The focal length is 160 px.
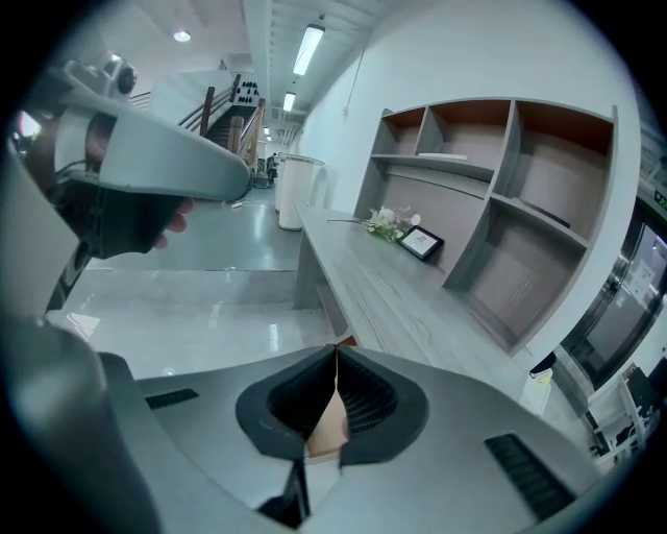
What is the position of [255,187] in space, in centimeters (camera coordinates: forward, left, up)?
(339.4, 196.5, 201.7)

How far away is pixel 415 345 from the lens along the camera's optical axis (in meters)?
0.211

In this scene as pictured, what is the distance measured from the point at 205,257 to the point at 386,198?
119.8cm

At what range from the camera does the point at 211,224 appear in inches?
51.47

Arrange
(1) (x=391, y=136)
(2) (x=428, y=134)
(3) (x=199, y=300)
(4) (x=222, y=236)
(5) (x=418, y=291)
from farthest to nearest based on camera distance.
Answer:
(4) (x=222, y=236), (3) (x=199, y=300), (1) (x=391, y=136), (2) (x=428, y=134), (5) (x=418, y=291)

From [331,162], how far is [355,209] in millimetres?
1094

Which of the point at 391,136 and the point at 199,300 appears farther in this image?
the point at 199,300

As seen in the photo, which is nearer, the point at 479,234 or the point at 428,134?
the point at 479,234

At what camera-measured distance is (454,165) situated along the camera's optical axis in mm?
351

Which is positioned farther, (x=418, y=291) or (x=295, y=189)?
(x=295, y=189)

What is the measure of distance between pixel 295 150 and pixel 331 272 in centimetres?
473.9

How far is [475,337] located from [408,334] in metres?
0.179

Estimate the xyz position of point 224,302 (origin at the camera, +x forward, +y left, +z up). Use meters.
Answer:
(0.938, 0.760, -0.235)

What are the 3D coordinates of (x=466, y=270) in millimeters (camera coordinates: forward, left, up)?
(401, -402, -6)

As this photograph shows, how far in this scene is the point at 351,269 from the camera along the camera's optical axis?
36.0 centimetres

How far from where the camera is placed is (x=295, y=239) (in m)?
1.455

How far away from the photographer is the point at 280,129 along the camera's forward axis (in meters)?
3.344

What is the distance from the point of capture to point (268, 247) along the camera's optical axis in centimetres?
120.3

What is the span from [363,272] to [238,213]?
2005 millimetres

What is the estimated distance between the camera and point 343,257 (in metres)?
0.406

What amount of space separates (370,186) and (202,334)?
1.269m

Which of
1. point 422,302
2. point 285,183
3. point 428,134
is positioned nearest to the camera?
point 422,302

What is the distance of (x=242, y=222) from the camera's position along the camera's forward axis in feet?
4.930
